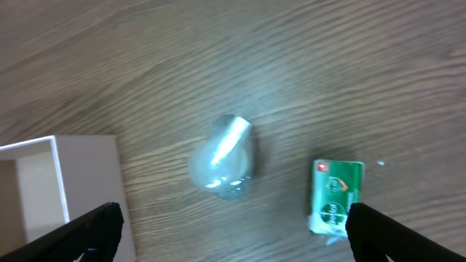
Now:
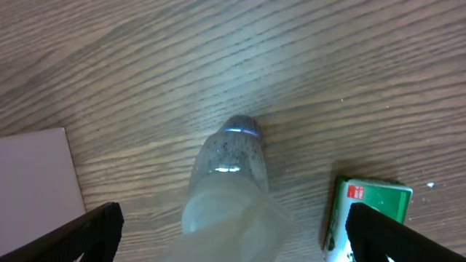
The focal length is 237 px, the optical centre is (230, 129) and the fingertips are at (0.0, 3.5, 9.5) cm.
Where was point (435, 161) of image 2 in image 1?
[382, 145]
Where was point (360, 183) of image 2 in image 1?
[325, 160]
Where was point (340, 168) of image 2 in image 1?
[314, 154]
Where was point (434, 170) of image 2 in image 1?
[382, 152]
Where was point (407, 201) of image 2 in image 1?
[360, 171]
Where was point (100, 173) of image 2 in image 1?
[139, 168]
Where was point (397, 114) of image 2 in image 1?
[349, 113]
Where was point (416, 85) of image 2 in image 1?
[359, 92]
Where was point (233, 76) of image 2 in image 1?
[233, 92]
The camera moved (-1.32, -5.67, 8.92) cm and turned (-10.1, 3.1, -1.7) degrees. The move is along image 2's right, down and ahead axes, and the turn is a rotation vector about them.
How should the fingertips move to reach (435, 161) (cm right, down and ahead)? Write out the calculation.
Same point in image 1: (382, 145)
Lens distortion: small
With the camera's turn undone = (382, 145) rotated by (10.1, -3.1, 1.7) degrees = (365, 107)
Shift in x = 365 - 435 = -70 px
Pixels from centre = 365 - 230 = 135 px
Depth = (focal length × move right - pixels from centre × move ahead) / shift = (237 × (-1.32) - 135 × 8.92) / (-70) = (-312.84 - 1204.2) / (-70) = -1517.04 / (-70) = 21.7 cm
Right of the camera ≈ 19.0 cm
Down from the camera ≈ 2.9 cm
Offset = (right, down, depth) - fingertips = (19.0, 2.9, 21.7) - (0.0, 3.5, 9.5) = (19.0, -0.6, 12.2) cm
Would closing now pinch that exact spot? no
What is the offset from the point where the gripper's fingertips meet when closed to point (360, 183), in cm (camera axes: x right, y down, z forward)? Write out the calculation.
Same point in image 1: (325, 160)
Lens distortion: small
With the camera's turn undone = (325, 160) rotated by (10.1, -3.1, 1.7) degrees = (309, 120)
Shift in y = 120 - 183 = -63 px
Pixels from centre = 120 - 129 = -9 px
Depth = (focal length × move down - pixels from centre × move ahead) / shift = (237 × (-5.67) - (-9) × 8.92) / (-63) = (-1343.79 - (-80.28)) / (-63) = -1263.51 / (-63) = 20.1 cm
Right of the camera = (x - centre x) × depth / focal length = (360 - 230) × 20.1 / 237 = 11.0 cm
Down from the camera = (y - centre y) × depth / focal length = (183 - 129) × 20.1 / 237 = 4.6 cm
Offset = (right, down, depth) - fingertips = (11.0, 4.6, 20.1) - (0.0, 3.5, 9.5) = (11.0, 1.1, 10.6) cm
Would closing now pinch that exact spot? no
